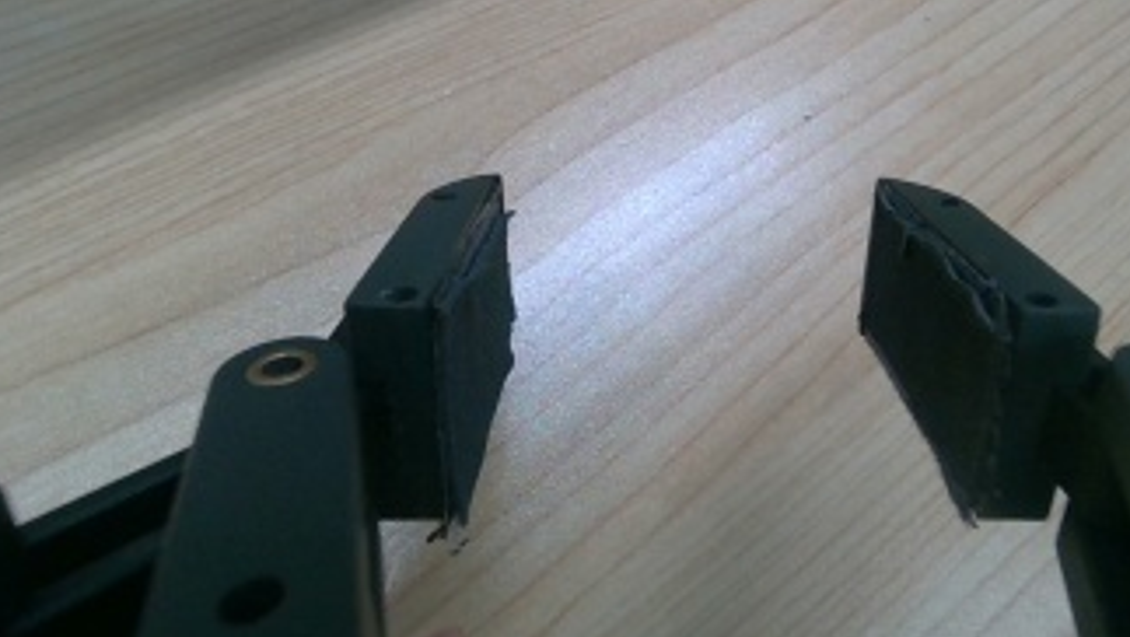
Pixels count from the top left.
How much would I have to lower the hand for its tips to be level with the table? 3.2 centimeters.
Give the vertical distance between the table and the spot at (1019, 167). 0.0 centimeters.
